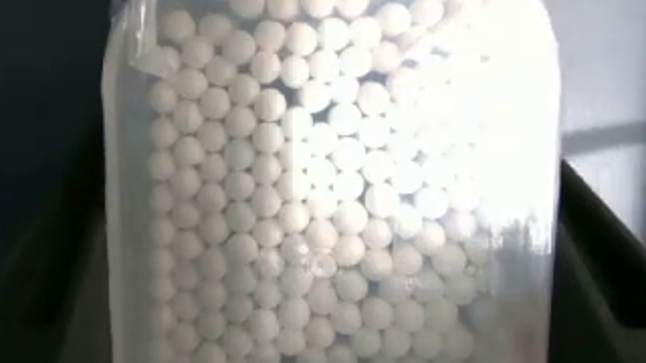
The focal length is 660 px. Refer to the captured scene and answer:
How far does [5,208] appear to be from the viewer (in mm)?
185

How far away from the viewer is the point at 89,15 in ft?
0.58

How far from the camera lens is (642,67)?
0.20 m

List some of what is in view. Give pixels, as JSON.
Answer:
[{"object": "tub", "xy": [332, 214]}]

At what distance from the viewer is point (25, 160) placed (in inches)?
7.22
